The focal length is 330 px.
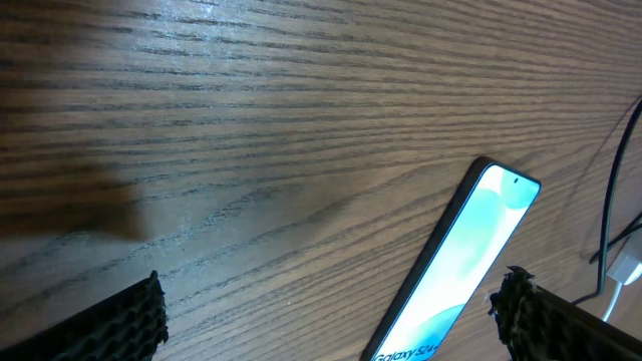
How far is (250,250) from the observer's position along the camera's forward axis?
128mm

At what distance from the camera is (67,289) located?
0.328 feet

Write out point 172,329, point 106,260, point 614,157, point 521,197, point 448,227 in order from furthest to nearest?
point 614,157 > point 521,197 > point 448,227 > point 172,329 > point 106,260

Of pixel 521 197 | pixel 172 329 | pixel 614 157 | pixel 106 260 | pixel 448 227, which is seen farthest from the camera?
pixel 614 157

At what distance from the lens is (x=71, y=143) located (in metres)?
0.084

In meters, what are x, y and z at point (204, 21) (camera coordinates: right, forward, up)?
(-0.031, 0.086, 0.042)

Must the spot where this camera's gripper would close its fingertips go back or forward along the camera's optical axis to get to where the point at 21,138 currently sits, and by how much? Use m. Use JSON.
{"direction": "back", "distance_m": 0.017}

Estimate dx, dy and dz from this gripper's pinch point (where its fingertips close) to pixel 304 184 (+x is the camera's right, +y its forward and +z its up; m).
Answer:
(-0.006, 0.031, 0.033)

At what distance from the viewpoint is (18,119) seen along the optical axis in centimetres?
7.6

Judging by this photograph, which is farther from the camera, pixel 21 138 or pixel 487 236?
pixel 487 236

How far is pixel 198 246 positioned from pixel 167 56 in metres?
0.064

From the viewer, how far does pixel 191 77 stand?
9.1cm

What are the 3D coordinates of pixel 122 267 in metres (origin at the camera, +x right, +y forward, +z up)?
(-0.065, 0.105, -0.028)

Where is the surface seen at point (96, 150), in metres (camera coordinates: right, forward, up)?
(-0.061, 0.087, 0.008)

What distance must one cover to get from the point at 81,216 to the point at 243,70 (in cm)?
6.3

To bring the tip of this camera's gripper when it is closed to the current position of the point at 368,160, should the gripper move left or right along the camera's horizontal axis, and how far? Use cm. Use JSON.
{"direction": "right", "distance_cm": 2.1}

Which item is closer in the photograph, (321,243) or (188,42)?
(188,42)

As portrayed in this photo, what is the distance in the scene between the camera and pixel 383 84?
0.409 ft

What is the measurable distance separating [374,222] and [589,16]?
0.519ft

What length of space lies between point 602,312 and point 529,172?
50.7 centimetres

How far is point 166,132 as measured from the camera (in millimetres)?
94

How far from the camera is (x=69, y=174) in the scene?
0.284 ft

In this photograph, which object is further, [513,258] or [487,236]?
[513,258]

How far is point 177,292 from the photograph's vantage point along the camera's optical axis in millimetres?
120

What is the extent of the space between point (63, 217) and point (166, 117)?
0.040m

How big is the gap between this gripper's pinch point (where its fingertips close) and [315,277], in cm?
6.1

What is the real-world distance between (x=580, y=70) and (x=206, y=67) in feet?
0.697
